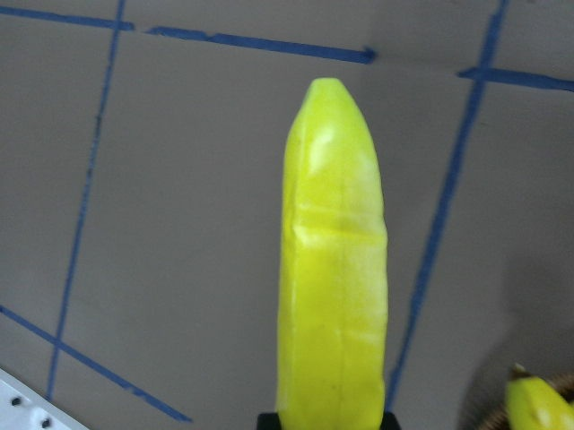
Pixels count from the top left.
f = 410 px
Question: how far away is the spot at pixel (144, 311) from the camera in this shot
Answer: Depth: 46.9 cm.

Question: Compared to the spot at pixel (330, 183), how much farther from the lens is the spot at pixel (491, 177)?
Answer: The gap is 20.6 cm.

Question: In terms of depth, which comes first from the camera: the spot at pixel (560, 360) or the spot at pixel (314, 244)?
Answer: The spot at pixel (314, 244).

Question: From the camera, how far is the spot at pixel (85, 409)?
Answer: The depth is 50.8 cm.

Question: In this picture, how far from the camera is the spot at pixel (141, 72)?
Answer: 46.6 cm.

